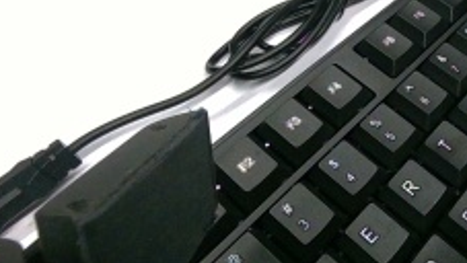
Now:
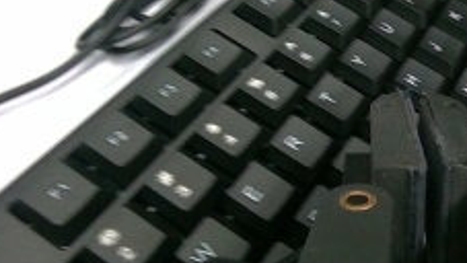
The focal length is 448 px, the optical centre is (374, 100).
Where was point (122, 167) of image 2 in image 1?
[248, 192]
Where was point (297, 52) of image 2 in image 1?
[416, 95]
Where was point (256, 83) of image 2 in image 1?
[376, 123]
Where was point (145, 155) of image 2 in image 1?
[268, 182]
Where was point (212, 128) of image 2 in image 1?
[334, 164]
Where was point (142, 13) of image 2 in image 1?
[267, 42]
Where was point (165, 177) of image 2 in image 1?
[287, 208]
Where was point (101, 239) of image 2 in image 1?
[227, 259]
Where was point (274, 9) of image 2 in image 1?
[394, 50]
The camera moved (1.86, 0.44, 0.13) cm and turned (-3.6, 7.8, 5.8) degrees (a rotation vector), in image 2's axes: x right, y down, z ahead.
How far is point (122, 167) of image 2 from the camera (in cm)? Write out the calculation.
In image 1: (248, 192)
Lens distortion: small
Corrected for the turn = (248, 192) rotated by (3.6, -7.8, -5.8) degrees = (190, 182)
Disparity in x = 190 - 122 = 68 px
Pixels from centre = 190 - 374 = -184 px
Depth = (focal length * move right - pixels from centre * move ahead) / disparity = (448 * 1.86 - (-184) * 0.13) / 68 = (833.28 - (-23.92)) / 68 = 857.2 / 68 = 12.6 cm
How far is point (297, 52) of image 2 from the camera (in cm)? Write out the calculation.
In image 1: (416, 95)
Lens distortion: small
Corrected for the turn = (416, 95) rotated by (3.6, -7.8, -5.8) degrees = (353, 66)
Disparity in x = 353 - 297 = 56 px
Pixels from centre = 353 - 374 = -21 px
Depth = (focal length * move right - pixels from centre * move ahead) / disparity = (448 * 1.86 - (-21) * 0.13) / 56 = (833.28 - (-2.73)) / 56 = 836.01 / 56 = 14.9 cm
